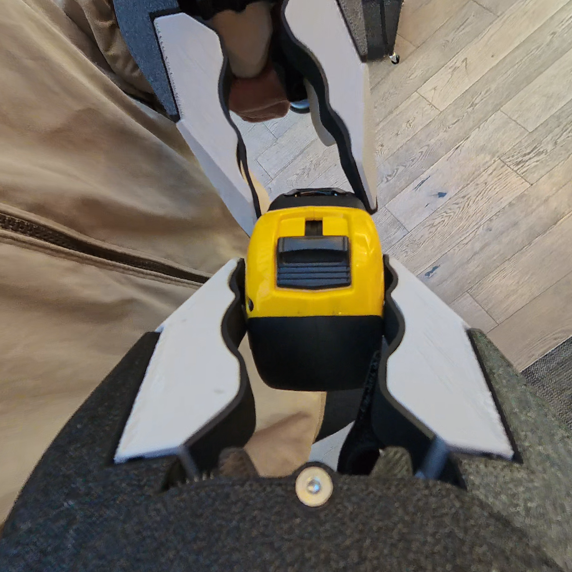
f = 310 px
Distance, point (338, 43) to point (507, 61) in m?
About 1.644 metres
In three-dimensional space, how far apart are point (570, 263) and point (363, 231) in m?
About 1.357 metres
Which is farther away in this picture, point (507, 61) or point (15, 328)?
Point (507, 61)
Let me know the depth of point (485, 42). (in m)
About 1.267 metres
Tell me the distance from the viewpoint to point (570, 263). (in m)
About 1.010 metres
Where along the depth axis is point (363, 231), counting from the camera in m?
About 0.099 metres
